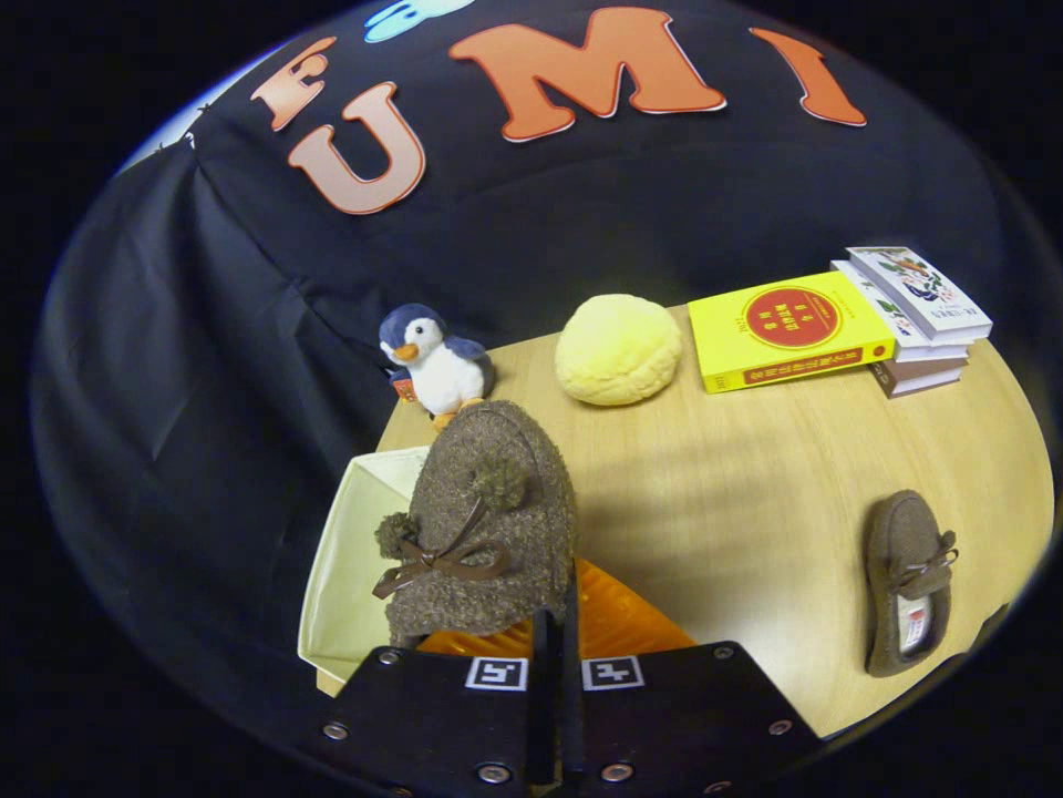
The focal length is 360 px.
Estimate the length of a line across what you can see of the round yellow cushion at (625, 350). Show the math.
Actual span ≈ 16.3 cm
Edges: (555, 350), (682, 350)
Span in the image = 682 − 555 = 127 px
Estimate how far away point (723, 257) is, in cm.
53.9
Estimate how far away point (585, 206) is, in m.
0.524
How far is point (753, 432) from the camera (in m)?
0.388
